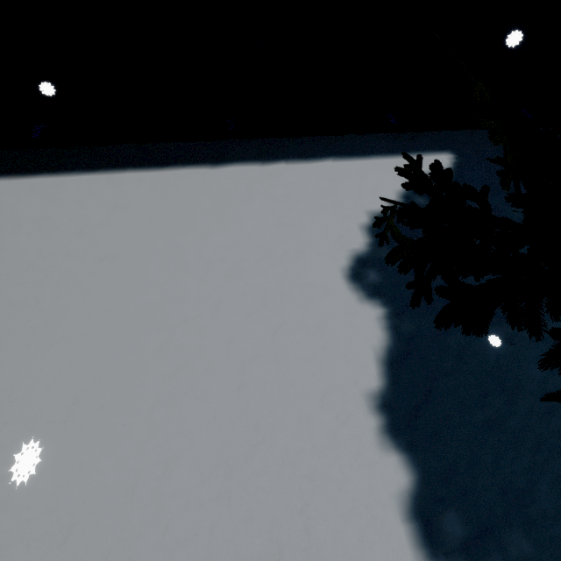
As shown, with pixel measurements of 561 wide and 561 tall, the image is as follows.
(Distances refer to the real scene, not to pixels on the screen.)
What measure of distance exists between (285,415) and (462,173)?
13.2 feet

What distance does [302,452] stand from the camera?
212 centimetres

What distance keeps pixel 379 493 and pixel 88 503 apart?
2.01 m

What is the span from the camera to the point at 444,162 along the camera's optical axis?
160 inches

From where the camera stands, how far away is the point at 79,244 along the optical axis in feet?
9.56

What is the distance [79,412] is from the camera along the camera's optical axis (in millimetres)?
2148

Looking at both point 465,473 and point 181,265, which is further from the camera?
point 181,265

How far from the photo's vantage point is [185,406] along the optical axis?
2.22 m

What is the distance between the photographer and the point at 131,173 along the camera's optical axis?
3475 mm

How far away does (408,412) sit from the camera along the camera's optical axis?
2.31 meters

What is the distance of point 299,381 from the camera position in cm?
237

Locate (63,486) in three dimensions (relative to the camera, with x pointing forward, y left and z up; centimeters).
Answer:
(192, 149, -142)

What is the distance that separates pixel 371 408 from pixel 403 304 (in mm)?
1079

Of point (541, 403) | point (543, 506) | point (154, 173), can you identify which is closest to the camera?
point (543, 506)

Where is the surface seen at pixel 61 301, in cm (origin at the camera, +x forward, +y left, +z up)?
(258, 201, -19)

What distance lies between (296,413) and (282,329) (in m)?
0.72

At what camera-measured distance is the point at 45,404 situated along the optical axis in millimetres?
2154

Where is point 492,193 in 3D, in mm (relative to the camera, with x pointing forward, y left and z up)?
(3777, -2851, 1175)

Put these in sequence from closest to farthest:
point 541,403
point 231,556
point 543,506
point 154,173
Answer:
point 231,556 → point 543,506 → point 541,403 → point 154,173

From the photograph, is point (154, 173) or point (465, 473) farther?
point (154, 173)

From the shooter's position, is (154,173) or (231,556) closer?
(231,556)

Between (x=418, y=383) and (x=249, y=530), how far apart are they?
1710mm

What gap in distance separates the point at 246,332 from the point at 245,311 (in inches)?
8.1
